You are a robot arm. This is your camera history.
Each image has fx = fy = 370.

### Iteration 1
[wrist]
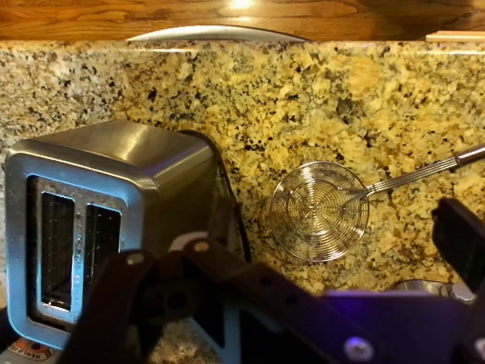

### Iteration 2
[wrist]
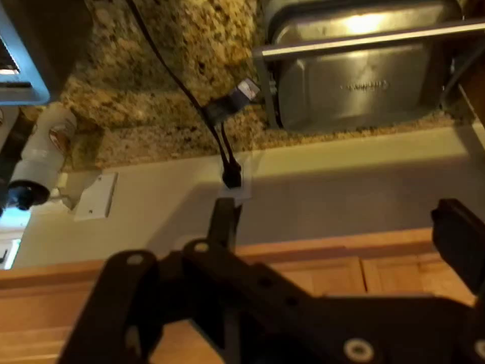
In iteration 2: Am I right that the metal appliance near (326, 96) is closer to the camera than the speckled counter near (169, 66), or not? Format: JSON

{"result": true}

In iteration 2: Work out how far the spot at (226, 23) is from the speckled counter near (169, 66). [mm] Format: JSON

{"result_mm": 152}

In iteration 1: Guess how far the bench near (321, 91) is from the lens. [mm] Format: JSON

{"result_mm": 510}

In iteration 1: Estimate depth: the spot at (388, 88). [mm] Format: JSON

{"result_mm": 484}

